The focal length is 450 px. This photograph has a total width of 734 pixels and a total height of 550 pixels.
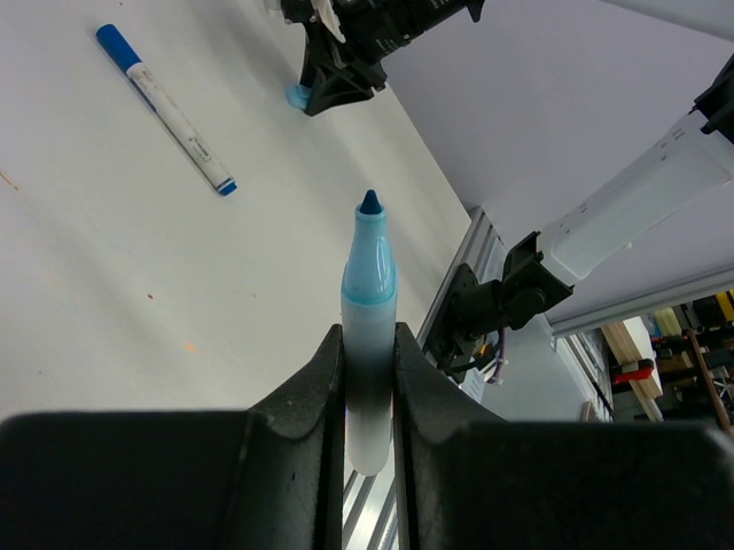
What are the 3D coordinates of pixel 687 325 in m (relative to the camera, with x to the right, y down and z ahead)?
(3.095, 0.485, 4.379)

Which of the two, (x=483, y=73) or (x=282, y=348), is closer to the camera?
(x=282, y=348)

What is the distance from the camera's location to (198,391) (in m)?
0.29

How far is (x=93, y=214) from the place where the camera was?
0.908 feet

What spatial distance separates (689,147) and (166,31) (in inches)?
18.16

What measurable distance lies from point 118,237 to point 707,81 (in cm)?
75.6

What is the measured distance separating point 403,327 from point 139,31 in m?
0.36

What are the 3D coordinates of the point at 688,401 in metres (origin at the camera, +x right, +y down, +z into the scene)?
(2.729, 1.081, 3.844)

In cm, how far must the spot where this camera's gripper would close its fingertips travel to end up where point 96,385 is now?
18.3

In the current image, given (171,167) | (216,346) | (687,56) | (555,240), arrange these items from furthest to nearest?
1. (687,56)
2. (555,240)
3. (171,167)
4. (216,346)

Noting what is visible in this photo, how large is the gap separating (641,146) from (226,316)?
0.68m

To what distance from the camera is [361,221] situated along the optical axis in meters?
0.10

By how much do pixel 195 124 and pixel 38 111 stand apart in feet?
0.38

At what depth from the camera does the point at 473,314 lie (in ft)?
1.84

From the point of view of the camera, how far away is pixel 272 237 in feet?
1.29

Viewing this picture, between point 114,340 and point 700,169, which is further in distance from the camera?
point 700,169

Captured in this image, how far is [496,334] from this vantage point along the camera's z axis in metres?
0.68

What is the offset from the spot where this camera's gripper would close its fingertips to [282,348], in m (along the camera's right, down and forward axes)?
(-0.070, 0.038, 0.207)

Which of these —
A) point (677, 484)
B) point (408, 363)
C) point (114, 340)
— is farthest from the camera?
point (114, 340)

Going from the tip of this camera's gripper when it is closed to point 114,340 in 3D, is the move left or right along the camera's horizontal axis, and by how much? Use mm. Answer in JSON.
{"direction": "left", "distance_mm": 150}

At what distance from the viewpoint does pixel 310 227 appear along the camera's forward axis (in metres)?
0.44

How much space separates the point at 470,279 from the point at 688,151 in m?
0.33

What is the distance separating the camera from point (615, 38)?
2.079ft

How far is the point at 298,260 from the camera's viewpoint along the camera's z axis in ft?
1.33

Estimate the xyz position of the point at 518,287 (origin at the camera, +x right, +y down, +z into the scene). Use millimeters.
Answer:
(164, 11, 507)

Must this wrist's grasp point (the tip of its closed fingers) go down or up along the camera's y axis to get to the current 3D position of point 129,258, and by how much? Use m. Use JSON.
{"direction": "up", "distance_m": 0.030}

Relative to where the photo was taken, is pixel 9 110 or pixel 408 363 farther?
pixel 9 110
